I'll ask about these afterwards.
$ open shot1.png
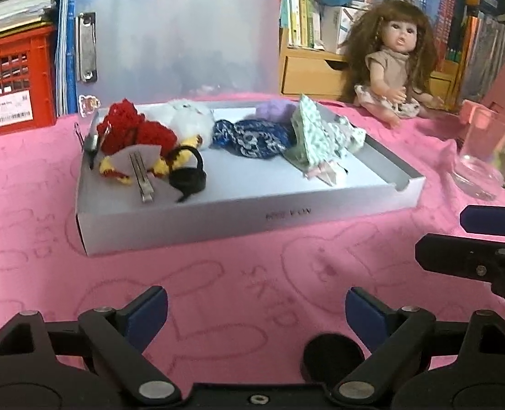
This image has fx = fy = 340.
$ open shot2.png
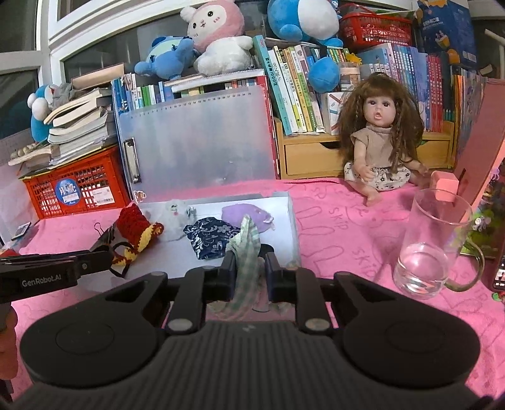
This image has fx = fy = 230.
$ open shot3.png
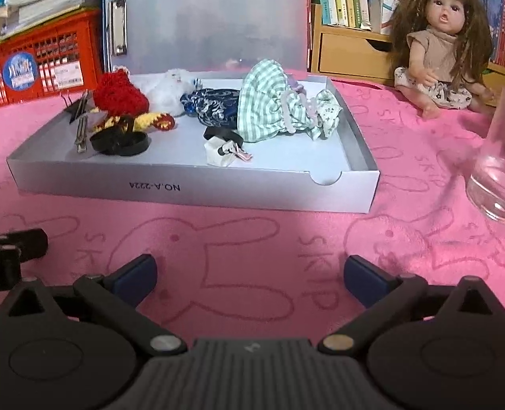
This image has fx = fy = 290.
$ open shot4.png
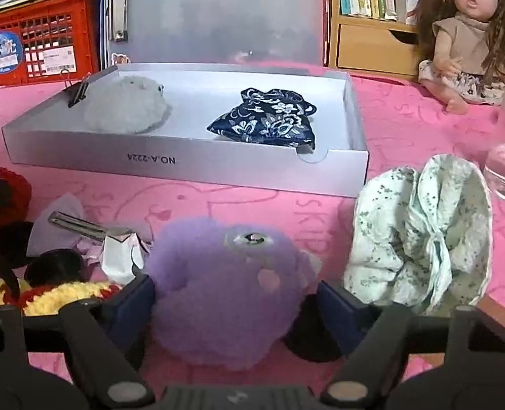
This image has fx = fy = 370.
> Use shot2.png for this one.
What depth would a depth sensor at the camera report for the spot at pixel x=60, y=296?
approximately 245 millimetres
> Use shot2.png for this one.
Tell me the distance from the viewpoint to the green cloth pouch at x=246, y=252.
approximately 135 millimetres
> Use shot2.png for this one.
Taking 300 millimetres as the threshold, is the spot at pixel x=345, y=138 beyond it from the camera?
yes
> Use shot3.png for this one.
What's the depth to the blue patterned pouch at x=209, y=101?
approximately 275 millimetres
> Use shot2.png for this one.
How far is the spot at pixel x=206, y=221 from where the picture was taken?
approximately 349 millimetres
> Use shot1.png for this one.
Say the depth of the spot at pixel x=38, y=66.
approximately 369 millimetres
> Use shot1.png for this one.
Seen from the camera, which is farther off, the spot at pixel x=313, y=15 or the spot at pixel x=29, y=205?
the spot at pixel x=313, y=15
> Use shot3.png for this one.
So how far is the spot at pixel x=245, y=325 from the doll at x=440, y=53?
approximately 466 millimetres
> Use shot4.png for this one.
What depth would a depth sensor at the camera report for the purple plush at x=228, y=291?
approximately 122 millimetres
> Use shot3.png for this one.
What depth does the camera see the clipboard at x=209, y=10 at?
approximately 389 millimetres
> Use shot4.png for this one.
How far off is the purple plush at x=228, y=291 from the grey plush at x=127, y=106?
approximately 250 millimetres
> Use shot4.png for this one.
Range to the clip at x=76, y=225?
approximately 191 millimetres
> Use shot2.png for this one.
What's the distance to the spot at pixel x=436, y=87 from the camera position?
approximately 437 millimetres
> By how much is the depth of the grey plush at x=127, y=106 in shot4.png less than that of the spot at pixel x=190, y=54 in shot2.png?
173 millimetres
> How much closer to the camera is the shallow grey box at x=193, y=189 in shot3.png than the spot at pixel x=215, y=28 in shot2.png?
264 millimetres
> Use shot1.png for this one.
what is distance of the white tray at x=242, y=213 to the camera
approximately 238 millimetres
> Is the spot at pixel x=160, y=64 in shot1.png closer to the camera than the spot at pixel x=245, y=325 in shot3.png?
no
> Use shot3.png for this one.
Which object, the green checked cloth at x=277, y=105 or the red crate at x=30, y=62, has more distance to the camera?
the red crate
